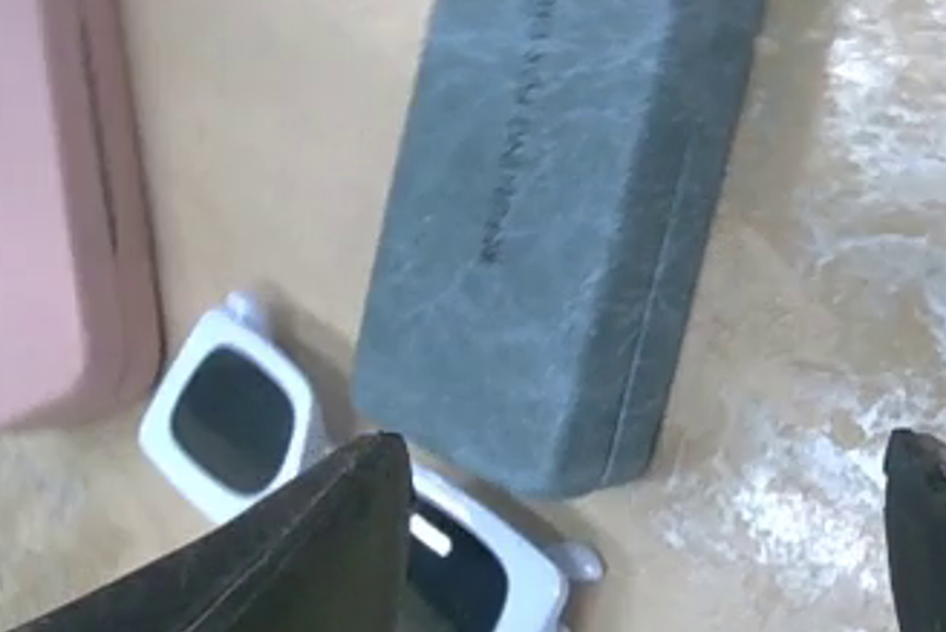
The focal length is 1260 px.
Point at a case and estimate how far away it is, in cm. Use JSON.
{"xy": [581, 90], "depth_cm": 25.5}
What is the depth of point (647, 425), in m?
0.274
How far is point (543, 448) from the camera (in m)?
0.257
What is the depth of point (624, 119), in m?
0.248
